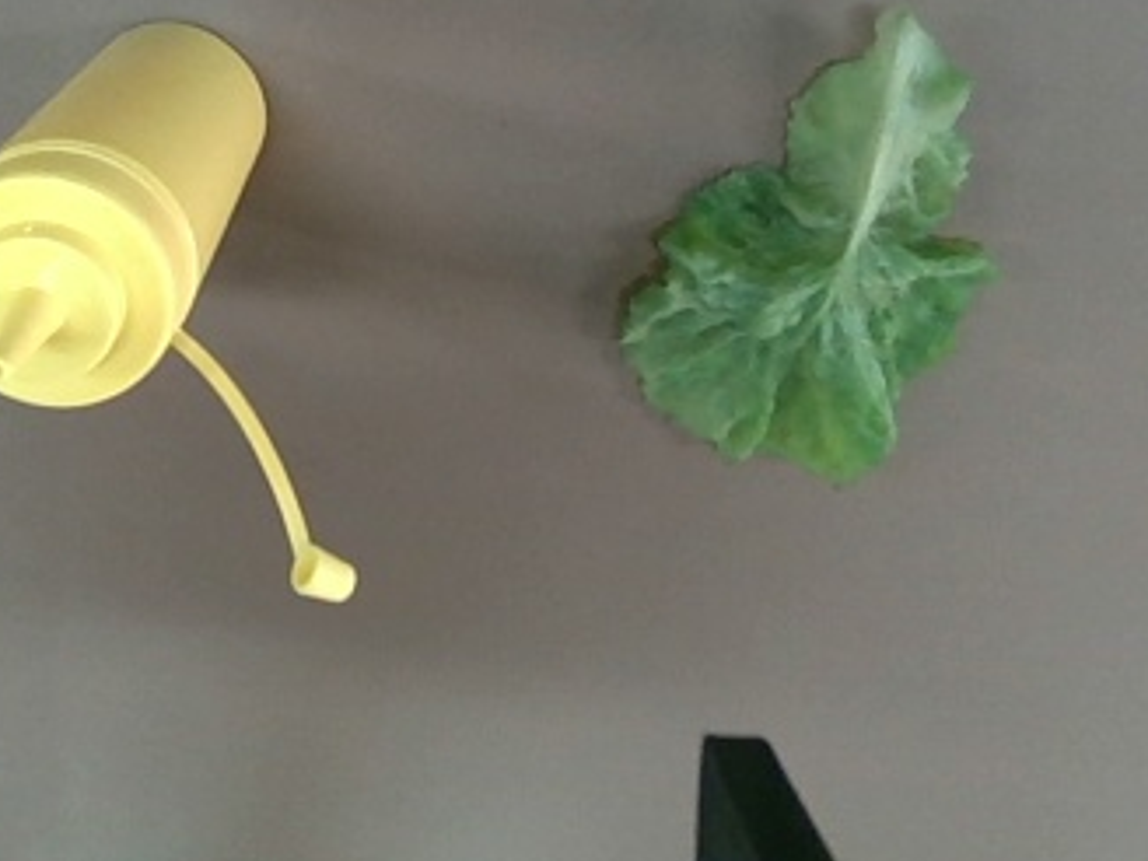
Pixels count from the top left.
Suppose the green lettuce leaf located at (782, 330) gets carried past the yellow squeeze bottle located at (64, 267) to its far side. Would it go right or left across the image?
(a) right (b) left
b
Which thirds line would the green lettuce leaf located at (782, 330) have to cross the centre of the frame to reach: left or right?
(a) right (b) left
b
